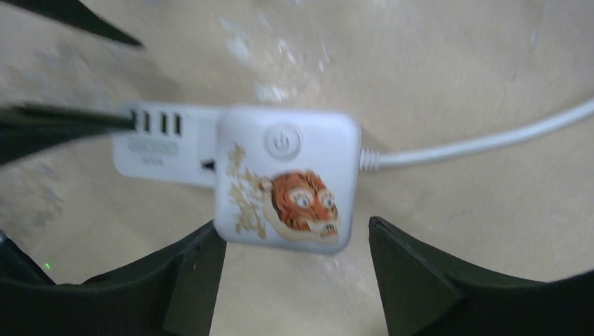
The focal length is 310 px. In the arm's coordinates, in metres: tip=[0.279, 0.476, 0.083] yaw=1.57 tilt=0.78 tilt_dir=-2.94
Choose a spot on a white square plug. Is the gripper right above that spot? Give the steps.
White square plug: pixel (287, 182)
Where the gripper would land: (298, 226)
Gap right in the image ~ 0.002 m
Gap up in the image ~ 0.024 m
Image right, in the arm's axes = (cos(yaw), sin(yaw)) = (cos(1.57), sin(1.57)) = (0.001, 1.000)
Image up, in the arm's axes = (-sin(yaw), cos(yaw)) = (-1.000, 0.001)
Move = gap right * image right + gap up * image up = 0.002 * (0.001, 1.000) + 0.024 * (-1.000, 0.001) = (-0.024, 0.002) m
Target = tip + move = (0.279, 0.476) + (-0.024, 0.002) = (0.255, 0.478) m
Distance to move = sqrt((-0.024)**2 + 0.002**2) = 0.024 m
Lined up (within 0.02 m)? 0.024 >= 0.02, so no
